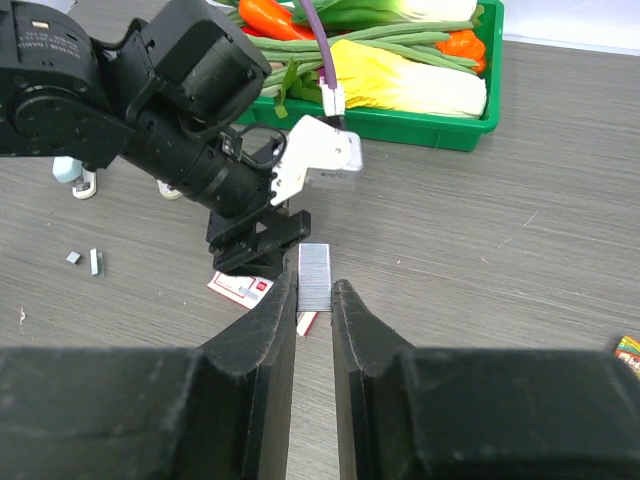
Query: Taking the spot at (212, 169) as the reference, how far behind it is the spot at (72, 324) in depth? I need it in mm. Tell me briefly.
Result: It's 160 millimetres deeper.
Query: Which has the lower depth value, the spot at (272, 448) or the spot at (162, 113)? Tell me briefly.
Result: The spot at (272, 448).
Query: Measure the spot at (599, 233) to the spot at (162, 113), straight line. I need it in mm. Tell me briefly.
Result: Roughly 465 millimetres in a straight line.
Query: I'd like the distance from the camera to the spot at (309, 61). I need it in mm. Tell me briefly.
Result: It's roughly 476 millimetres from the lens.
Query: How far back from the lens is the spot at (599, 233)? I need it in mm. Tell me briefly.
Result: Its depth is about 440 millimetres.
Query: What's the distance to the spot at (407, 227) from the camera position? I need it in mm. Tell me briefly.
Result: I'd estimate 465 millimetres.
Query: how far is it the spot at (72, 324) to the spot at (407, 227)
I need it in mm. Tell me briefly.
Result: roughly 404 millimetres
